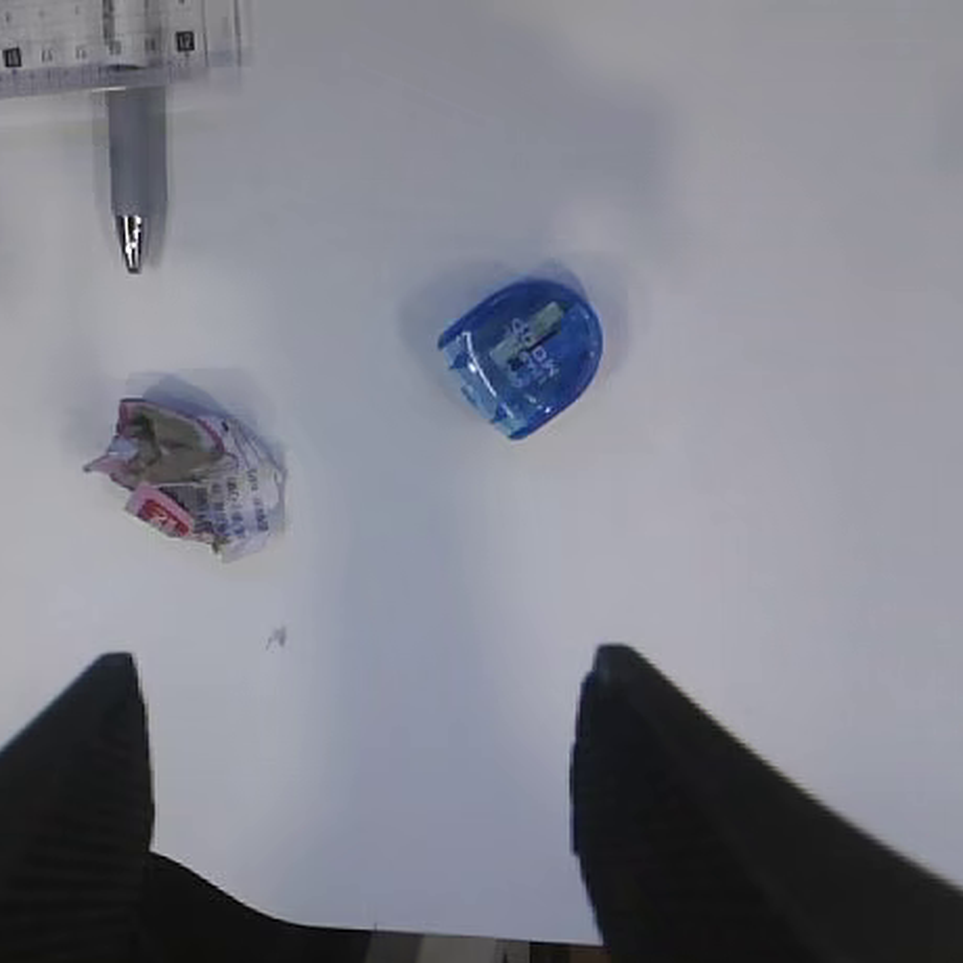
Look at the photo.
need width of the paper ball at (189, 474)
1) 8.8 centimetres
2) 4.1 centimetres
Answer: 2
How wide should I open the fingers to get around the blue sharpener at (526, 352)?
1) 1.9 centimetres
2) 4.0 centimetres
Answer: 2
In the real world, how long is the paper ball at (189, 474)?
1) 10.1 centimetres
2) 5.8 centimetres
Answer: 2
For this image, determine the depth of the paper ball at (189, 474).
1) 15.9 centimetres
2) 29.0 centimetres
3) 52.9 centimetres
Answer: 2
